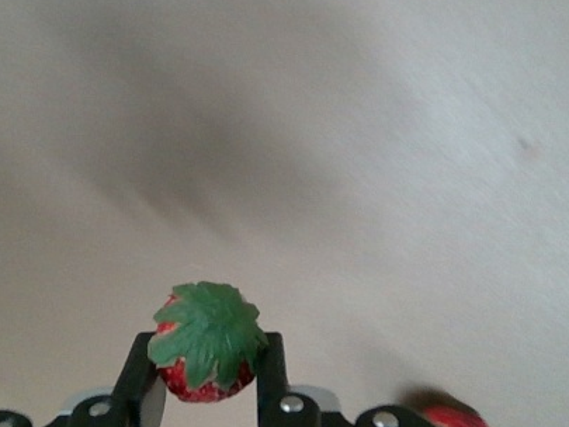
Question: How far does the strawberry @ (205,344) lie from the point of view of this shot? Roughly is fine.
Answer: 14 cm.

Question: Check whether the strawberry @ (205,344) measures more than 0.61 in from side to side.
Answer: Yep.

